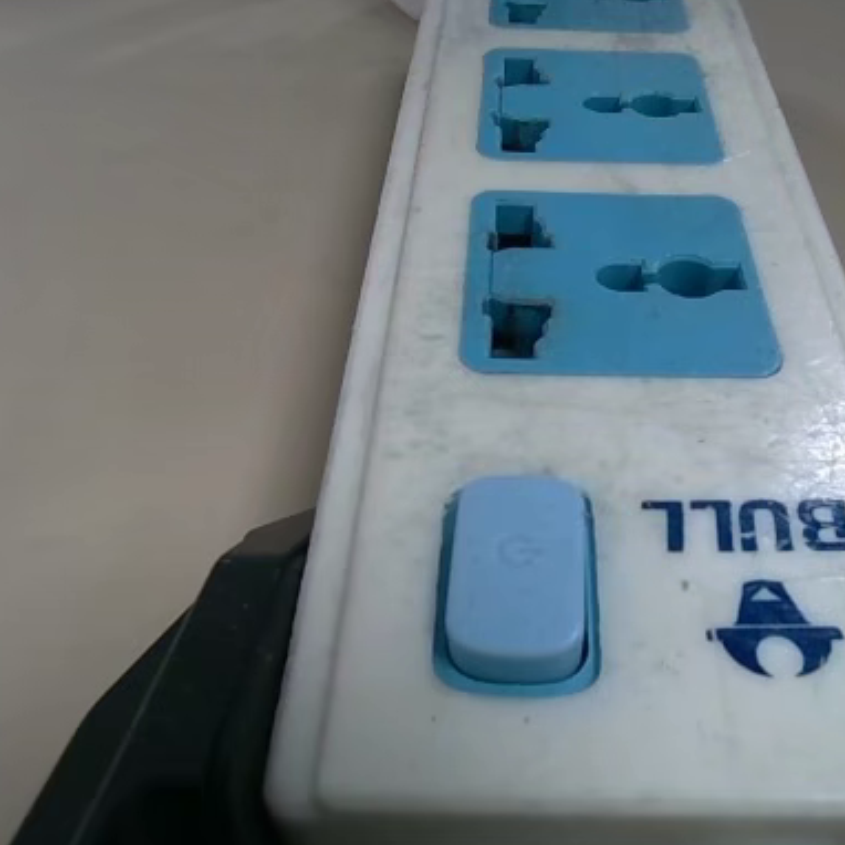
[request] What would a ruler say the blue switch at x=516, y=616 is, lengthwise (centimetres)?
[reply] 1.8 centimetres.
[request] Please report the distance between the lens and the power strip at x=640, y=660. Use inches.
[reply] 2.6 inches.
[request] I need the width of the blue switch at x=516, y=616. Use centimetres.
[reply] 1.2 centimetres.
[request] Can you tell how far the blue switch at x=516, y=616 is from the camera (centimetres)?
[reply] 6.6 centimetres.
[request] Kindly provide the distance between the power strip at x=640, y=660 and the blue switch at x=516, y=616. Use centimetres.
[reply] 1.0 centimetres.
